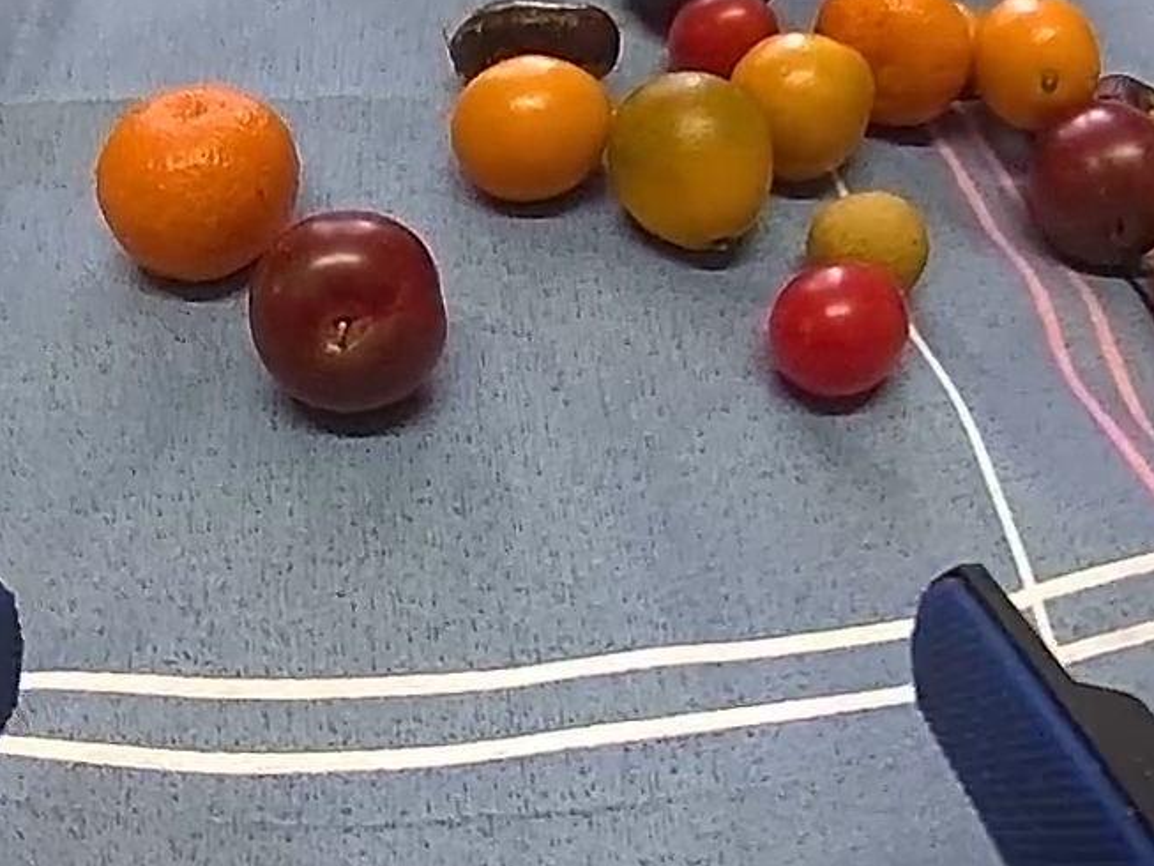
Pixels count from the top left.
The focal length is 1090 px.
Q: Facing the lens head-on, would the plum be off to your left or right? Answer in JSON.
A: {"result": "right"}
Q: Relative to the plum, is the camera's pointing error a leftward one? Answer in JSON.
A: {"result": "no"}
